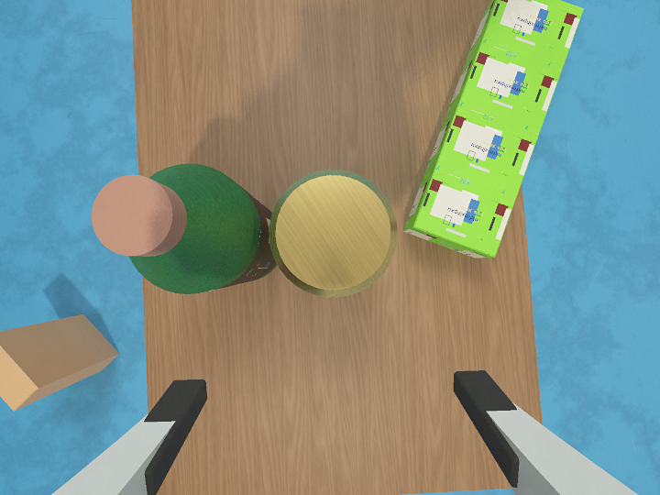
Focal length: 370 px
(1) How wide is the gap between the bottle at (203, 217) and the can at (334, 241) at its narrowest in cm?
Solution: 0.7
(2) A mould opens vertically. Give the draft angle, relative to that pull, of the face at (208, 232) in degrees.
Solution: 31
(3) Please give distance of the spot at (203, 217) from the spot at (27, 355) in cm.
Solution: 17.4
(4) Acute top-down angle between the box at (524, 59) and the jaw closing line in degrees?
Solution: 68
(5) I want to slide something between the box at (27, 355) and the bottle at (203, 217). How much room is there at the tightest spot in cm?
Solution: 10.5
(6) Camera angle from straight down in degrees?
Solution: 2
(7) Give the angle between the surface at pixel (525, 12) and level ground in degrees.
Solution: 0
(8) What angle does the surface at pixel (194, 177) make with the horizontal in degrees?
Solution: 59
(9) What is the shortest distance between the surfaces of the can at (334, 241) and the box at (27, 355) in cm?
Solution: 16.6
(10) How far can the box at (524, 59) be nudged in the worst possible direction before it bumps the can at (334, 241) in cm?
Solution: 2.6
